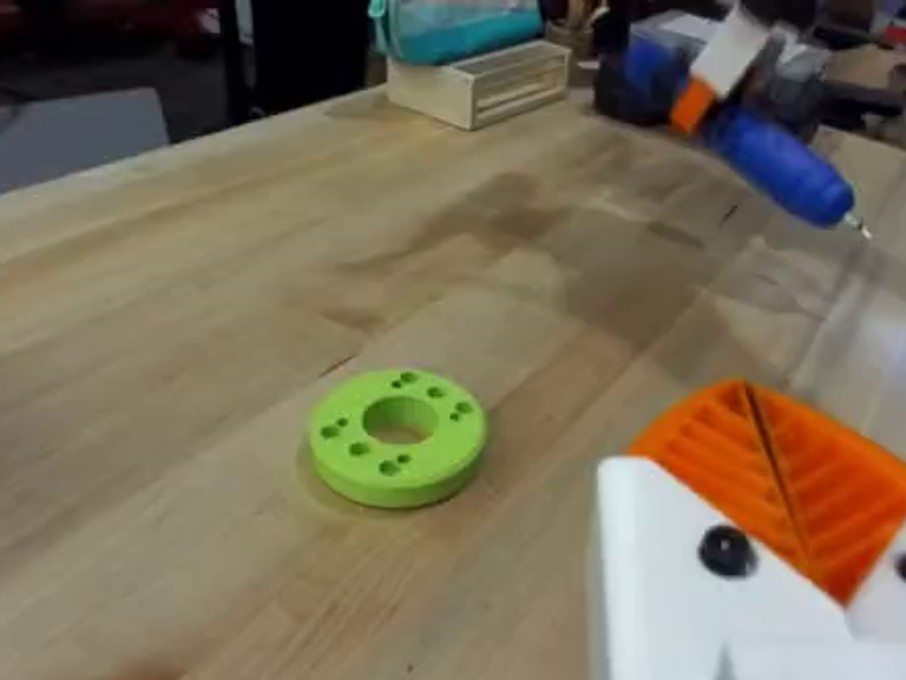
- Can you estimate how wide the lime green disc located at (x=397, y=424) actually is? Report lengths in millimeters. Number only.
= 86
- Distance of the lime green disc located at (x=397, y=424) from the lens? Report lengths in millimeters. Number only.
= 399
